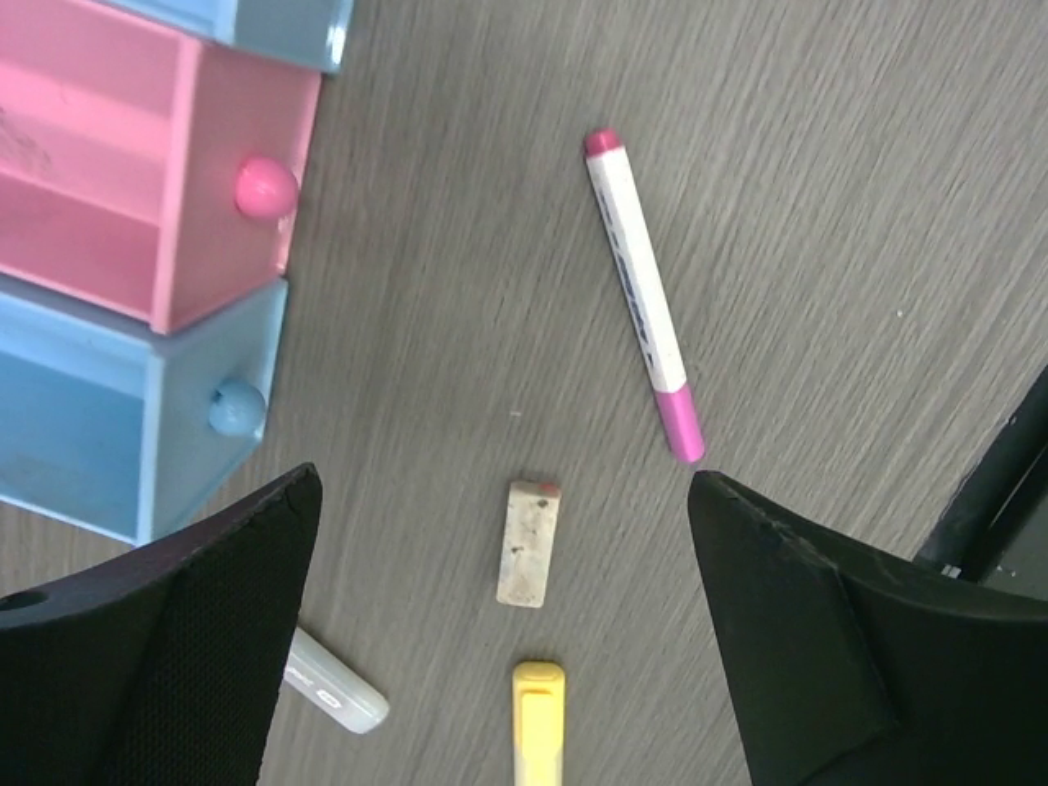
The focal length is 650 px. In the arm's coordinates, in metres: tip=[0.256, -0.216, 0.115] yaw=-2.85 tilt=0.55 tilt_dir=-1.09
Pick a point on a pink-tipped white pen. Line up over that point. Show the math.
Pink-tipped white pen: pixel (642, 320)
Going straight down, the gripper lands at: (542, 356)
Error right in the image ≈ 0.036 m
Error up in the image ≈ 0.017 m
Image right, in the arm's axes = (cos(yaw), sin(yaw)) = (cos(-2.85), sin(-2.85)) = (-0.958, -0.287)
Image up, in the arm's axes = (-sin(yaw), cos(yaw)) = (0.287, -0.958)
Move = error right × image right + error up × image up = 0.036 × (-0.958, -0.287) + 0.017 × (0.287, -0.958) = (-0.030, -0.027) m
Target = tip + move = (0.256, -0.216) + (-0.030, -0.027) = (0.226, -0.243) m
Length of the move = √((-0.030)² + (-0.027)²) = 0.040 m
Lined up before the move (within 0.02 m)? 0.040 ≥ 0.02, so no
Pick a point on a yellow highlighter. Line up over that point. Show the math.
Yellow highlighter: pixel (539, 721)
Going straight down, the gripper lands at: (542, 356)
Error right in the image ≈ 0.002 m
Error up in the image ≈ -0.170 m
Image right, in the arm's axes = (cos(yaw), sin(yaw)) = (cos(-2.85), sin(-2.85)) = (-0.958, -0.287)
Image up, in the arm's axes = (-sin(yaw), cos(yaw)) = (0.287, -0.958)
Move = error right × image right + error up × image up = 0.002 × (-0.958, -0.287) + (-0.170) × (0.287, -0.958) = (-0.051, 0.162) m
Target = tip + move = (0.256, -0.216) + (-0.051, 0.162) = (0.205, -0.054) m
Length of the move = √((-0.051)² + 0.162²) = 0.170 m
Lined up before the move (within 0.02 m)? 0.170 ≥ 0.02, so no
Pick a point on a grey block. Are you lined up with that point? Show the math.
Grey block: pixel (528, 542)
Going straight down, the gripper lands at: (542, 356)
Error right in the image ≈ -0.004 m
Error up in the image ≈ -0.076 m
Image right, in the arm's axes = (cos(yaw), sin(yaw)) = (cos(-2.85), sin(-2.85)) = (-0.958, -0.287)
Image up, in the arm's axes = (-sin(yaw), cos(yaw)) = (0.287, -0.958)
Move = error right × image right + error up × image up = -0.004 × (-0.958, -0.287) + (-0.076) × (0.287, -0.958) = (-0.018, 0.074) m
Target = tip + move = (0.256, -0.216) + (-0.018, 0.074) = (0.238, -0.142) m
Length of the move = √((-0.018)² + 0.074²) = 0.076 m
Lined up (within 0.02 m)? 0.076 ≥ 0.02, so no
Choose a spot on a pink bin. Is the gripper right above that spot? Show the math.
Pink bin: pixel (149, 197)
Going straight down, the gripper lands at: (542, 356)
Error right in the image ≈ -0.143 m
Error up in the image ≈ 0.057 m
Image right, in the arm's axes = (cos(yaw), sin(yaw)) = (cos(-2.85), sin(-2.85)) = (-0.958, -0.287)
Image up, in the arm's axes = (-sin(yaw), cos(yaw)) = (0.287, -0.958)
Move = error right × image right + error up × image up = -0.143 × (-0.958, -0.287) + 0.057 × (0.287, -0.958) = (0.153, -0.014) m
Target = tip + move = (0.256, -0.216) + (0.153, -0.014) = (0.409, -0.230) m
Length of the move = √(0.153² + (-0.014)²) = 0.154 m
Lined up (within 0.02 m)? 0.154 ≥ 0.02, so no
